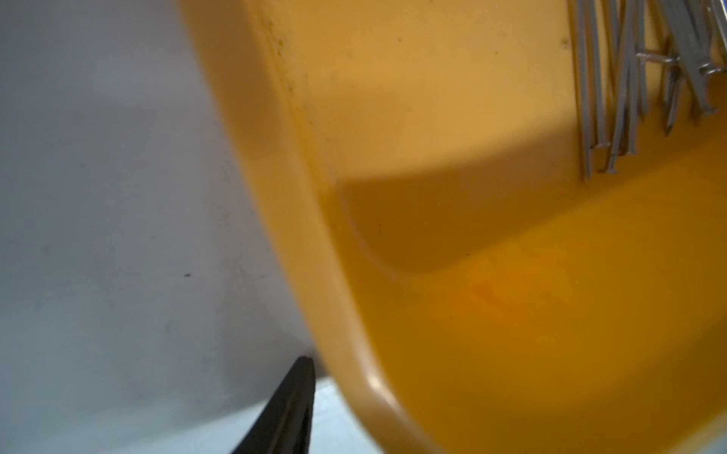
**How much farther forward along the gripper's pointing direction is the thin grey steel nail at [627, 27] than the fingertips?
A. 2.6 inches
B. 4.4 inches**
A.

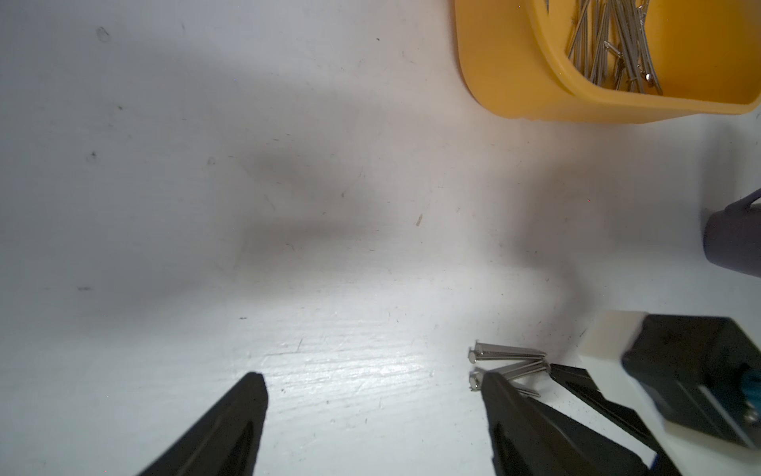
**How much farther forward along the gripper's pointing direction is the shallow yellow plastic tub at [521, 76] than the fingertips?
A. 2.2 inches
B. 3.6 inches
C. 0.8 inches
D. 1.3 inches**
B.

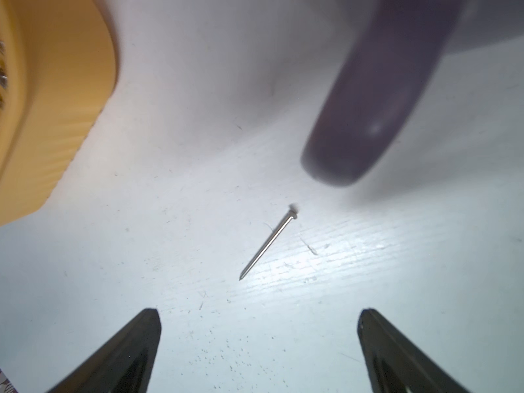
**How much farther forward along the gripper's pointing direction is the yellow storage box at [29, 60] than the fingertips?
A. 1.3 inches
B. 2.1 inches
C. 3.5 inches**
B.

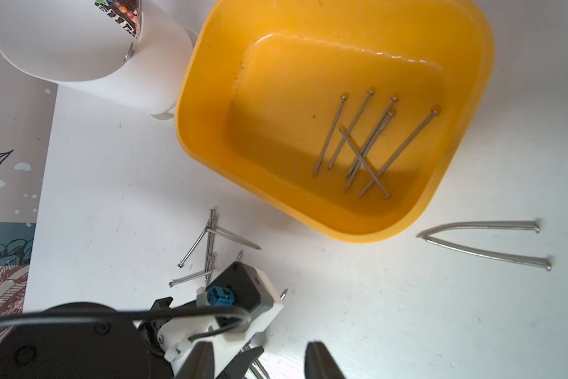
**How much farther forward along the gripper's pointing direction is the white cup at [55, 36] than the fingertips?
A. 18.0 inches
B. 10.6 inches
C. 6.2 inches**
B.

